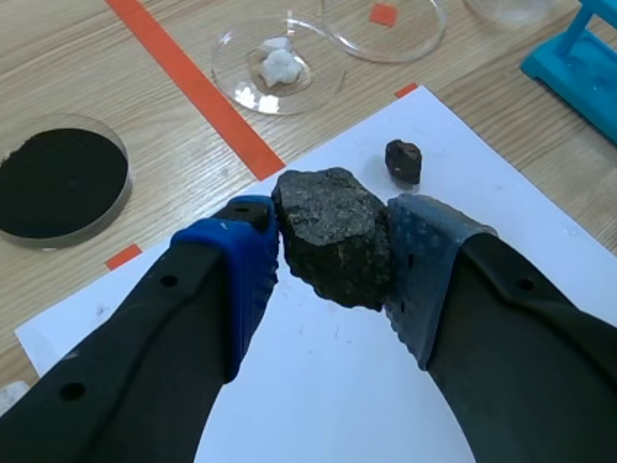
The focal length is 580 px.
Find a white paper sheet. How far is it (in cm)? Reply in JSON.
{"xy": [318, 409], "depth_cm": 27.7}
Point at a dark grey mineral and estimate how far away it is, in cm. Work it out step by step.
Position in the image: (331, 221)
Opposite edges: (285, 245), (388, 235)
Span in the image = √((388 − 285)² + (245 − 235)²) = 103 px
True span ≈ 2.3 cm
Depth = focal length × true span ÷ span in the image = 580 × 2.3 ÷ 103 = 13.0 cm
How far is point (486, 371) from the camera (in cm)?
9.8
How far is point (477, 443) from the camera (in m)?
0.102
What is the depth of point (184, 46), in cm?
39.4
